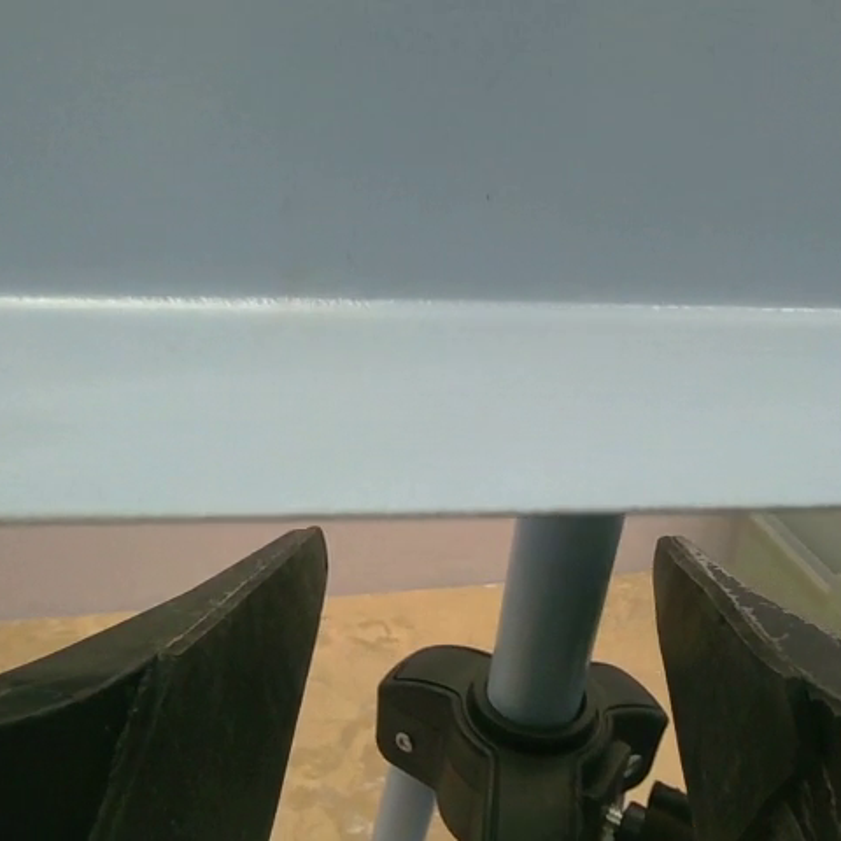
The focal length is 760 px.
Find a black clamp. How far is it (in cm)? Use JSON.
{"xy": [530, 784], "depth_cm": 14.1}
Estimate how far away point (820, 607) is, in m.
0.62
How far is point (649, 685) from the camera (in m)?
0.64
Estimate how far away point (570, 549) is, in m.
0.13
